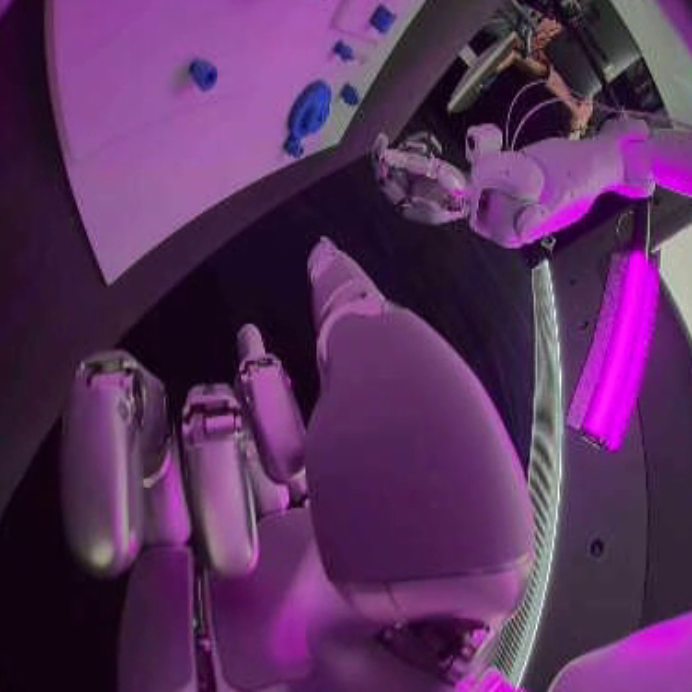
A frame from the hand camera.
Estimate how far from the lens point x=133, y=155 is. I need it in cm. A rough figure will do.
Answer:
10 centimeters from the camera.
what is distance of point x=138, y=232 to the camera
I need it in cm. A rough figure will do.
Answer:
The camera is 15 centimeters from point x=138, y=232.
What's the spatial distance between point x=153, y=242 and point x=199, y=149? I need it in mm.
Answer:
Just about 82 millimeters.
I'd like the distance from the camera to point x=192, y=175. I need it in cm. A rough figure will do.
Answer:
Its depth is about 17 centimeters.
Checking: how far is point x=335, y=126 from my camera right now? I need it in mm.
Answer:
About 334 millimeters from the camera.
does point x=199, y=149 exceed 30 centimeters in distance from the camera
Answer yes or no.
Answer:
No
